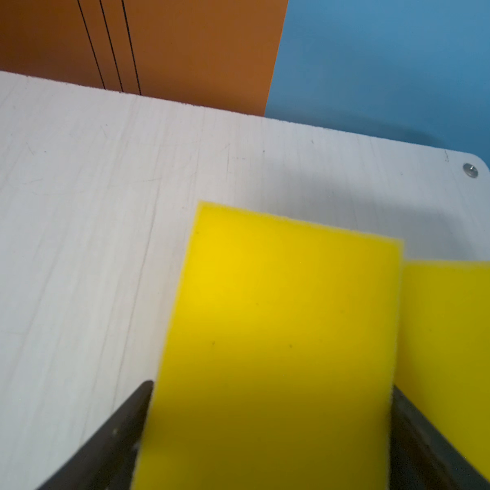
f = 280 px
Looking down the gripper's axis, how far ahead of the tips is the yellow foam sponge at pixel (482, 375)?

Roughly 0.7 centimeters ahead of the tips.

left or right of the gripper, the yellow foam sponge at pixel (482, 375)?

Right for the yellow foam sponge at pixel (482, 375).

